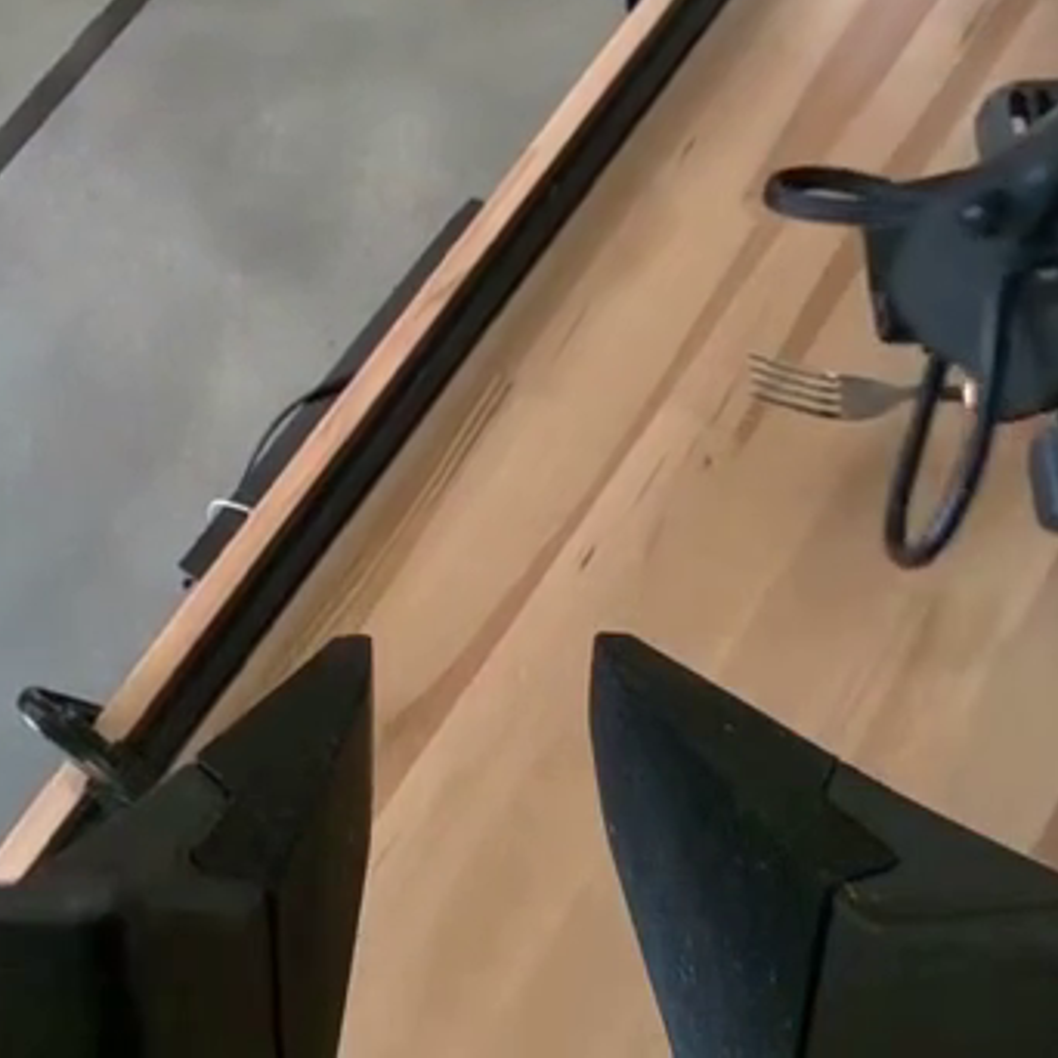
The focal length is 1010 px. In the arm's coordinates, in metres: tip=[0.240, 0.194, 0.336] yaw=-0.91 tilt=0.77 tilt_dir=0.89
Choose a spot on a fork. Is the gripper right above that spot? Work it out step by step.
Fork: at (833, 394)
Where the gripper would land: (612, 866)
Error right in the picture ≈ 0.121 m
Error up in the picture ≈ 0.210 m
Picture right, in the arm's axes = (cos(yaw), sin(yaw)) = (cos(-0.91), sin(-0.91)) = (0.614, -0.790)
Picture up, in the arm's axes = (-sin(yaw), cos(yaw)) = (0.790, 0.614)
Move = error right × picture right + error up × picture up = 0.121 × (0.614, -0.790) + 0.210 × (0.790, 0.614) = (0.240, 0.033) m
Goal = tip + move = (0.240, 0.194) + (0.240, 0.033) = (0.480, 0.227) m
Length of the move = √(0.240² + 0.033²) = 0.242 m
Lined up (within 0.02 m)? 0.242 ≥ 0.02, so no
